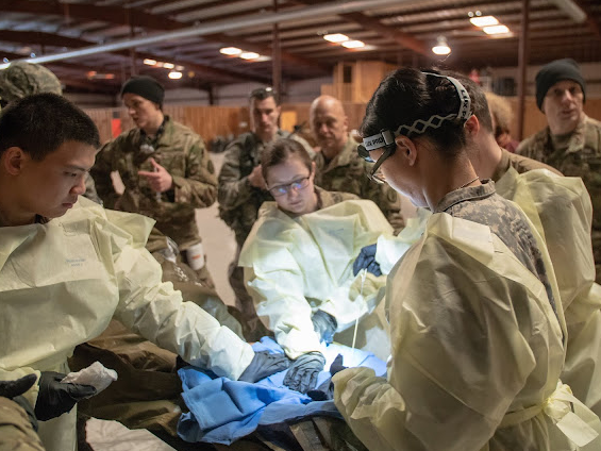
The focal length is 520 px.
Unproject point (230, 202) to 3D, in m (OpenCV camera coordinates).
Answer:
(-0.40, -0.13, 2.97)

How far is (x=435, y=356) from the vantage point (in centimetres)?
88

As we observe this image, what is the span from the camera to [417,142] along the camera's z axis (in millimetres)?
1010

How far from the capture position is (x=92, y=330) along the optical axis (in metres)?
1.40

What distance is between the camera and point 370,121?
1.06 meters

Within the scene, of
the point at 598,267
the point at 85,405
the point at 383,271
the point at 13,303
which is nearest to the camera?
the point at 13,303

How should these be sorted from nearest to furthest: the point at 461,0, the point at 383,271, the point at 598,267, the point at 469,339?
the point at 469,339
the point at 383,271
the point at 598,267
the point at 461,0

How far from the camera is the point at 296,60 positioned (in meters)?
11.5

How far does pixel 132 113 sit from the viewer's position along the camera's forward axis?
122 inches

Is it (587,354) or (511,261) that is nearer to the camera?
(511,261)

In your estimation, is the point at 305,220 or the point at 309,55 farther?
the point at 309,55

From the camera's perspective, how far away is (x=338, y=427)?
1.29m

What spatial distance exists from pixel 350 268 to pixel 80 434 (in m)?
1.31

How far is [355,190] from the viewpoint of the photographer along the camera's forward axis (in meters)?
2.91

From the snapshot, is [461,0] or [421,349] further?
[461,0]

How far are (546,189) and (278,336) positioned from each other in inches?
38.8

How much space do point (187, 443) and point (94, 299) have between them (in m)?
0.46

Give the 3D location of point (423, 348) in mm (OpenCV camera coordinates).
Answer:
(211, 210, 887)

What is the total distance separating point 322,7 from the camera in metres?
5.15

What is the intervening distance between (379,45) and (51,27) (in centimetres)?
537

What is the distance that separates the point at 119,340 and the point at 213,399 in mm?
533

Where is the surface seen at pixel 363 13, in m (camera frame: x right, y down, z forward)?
(0.95, -3.22, 7.91)

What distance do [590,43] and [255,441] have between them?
9.74 metres
